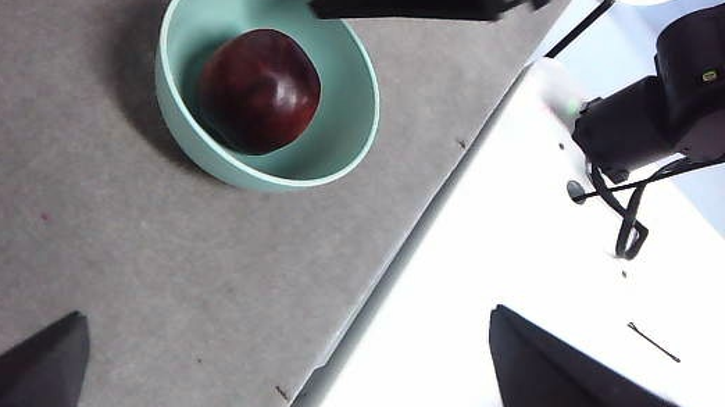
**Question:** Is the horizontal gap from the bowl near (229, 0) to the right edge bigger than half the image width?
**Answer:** yes

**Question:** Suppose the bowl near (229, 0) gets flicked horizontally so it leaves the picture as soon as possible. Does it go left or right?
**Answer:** left

